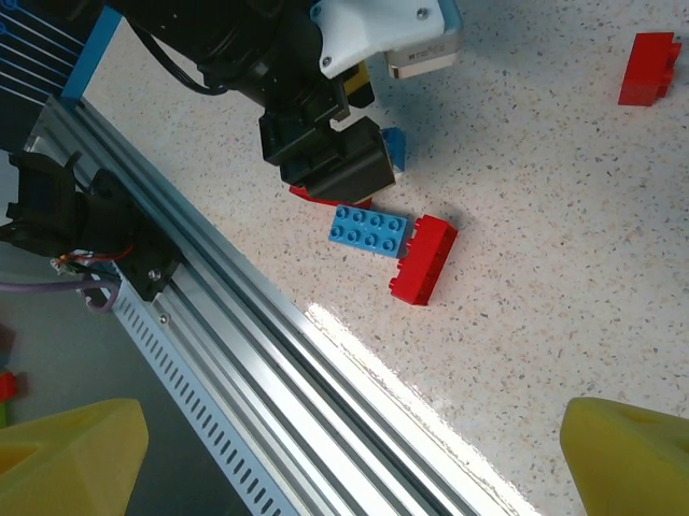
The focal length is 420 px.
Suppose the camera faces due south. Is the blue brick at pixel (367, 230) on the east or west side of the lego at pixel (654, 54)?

east

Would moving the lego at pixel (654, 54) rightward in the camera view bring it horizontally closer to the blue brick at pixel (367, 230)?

no

